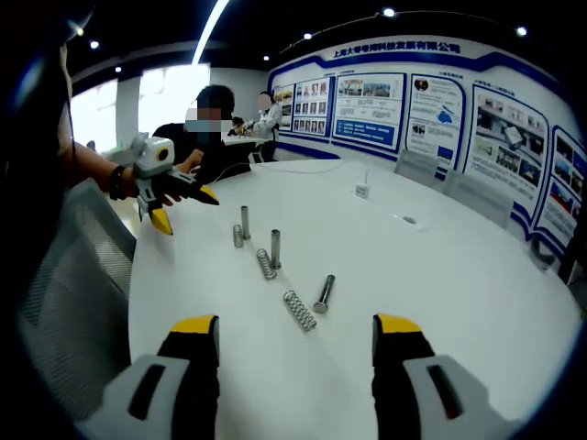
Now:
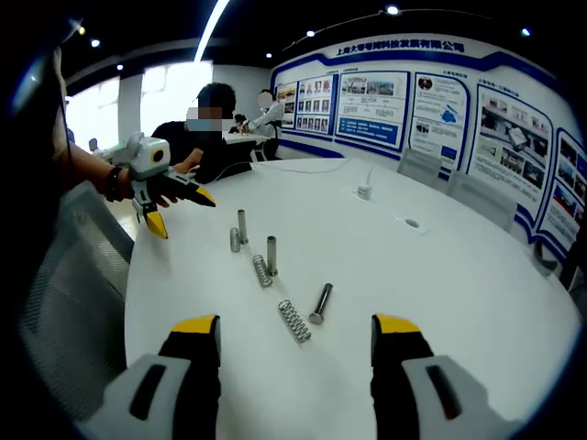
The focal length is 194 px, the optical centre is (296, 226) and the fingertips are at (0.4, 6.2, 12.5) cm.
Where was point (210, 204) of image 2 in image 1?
[213, 203]
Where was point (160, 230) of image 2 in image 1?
[164, 226]
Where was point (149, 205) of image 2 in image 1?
[155, 203]
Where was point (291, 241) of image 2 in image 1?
[293, 236]
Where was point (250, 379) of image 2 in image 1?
[251, 376]
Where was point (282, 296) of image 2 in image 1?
[287, 287]
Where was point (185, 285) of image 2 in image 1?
[189, 280]
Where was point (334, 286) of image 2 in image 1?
[336, 278]
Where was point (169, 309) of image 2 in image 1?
[172, 304]
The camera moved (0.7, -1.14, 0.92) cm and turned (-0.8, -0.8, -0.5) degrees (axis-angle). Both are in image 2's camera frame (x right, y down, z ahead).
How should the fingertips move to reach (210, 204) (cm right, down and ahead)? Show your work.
In image 1: (213, 203)
Lens distortion: small
Corrected for the turn = (213, 203) rotated by (0.8, 0.8, 0.5) degrees = (216, 200)
Parallax in x = 216 - 210 = 6 px, too small to triangulate
Depth ≈ 30.7 cm
Right of the camera ≈ -14.7 cm
Down from the camera ≈ -3.7 cm
Offset = (right, down, depth) - fingertips = (-14.7, -3.7, 30.7) - (0.4, 6.2, 12.5) = (-15.1, -9.9, 18.2) cm
Between the fingers? no
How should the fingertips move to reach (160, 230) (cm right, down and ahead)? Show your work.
In image 1: (164, 226)
Lens distortion: too large to triangulate
Depth ≈ 22.3 cm
Right of the camera ≈ -19.1 cm
Down from the camera ≈ 0.6 cm
Offset = (right, down, depth) - fingertips = (-19.1, 0.6, 22.3) - (0.4, 6.2, 12.5) = (-19.5, -5.6, 9.8) cm
Between the fingers? no
